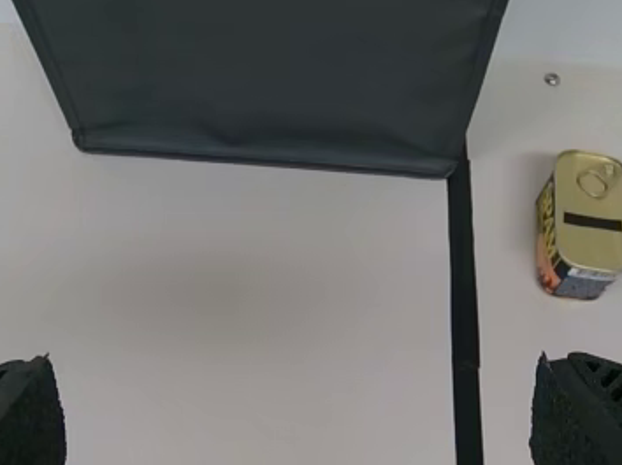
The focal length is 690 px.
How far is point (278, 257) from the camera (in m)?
0.503
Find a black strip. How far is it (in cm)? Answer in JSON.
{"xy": [461, 234], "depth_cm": 52.3}
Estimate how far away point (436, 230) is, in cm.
52.3
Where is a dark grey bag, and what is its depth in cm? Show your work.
Location: (282, 37)
Edges: (34, 43), (492, 43)
Span in pixels = 492 - 34 = 458 px
Actual span ≈ 29.2 cm
Distance = focal length * actual span / span in pixels = 690 * 29.2 / 458 = 44.0 cm
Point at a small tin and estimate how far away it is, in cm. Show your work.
Location: (585, 230)
Edges: (585, 153), (585, 299)
Span in pixels = 299 - 153 = 146 px
Actual span ≈ 10.9 cm
Distance = focal length * actual span / span in pixels = 690 * 10.9 / 146 = 51.5 cm
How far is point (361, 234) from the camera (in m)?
0.516
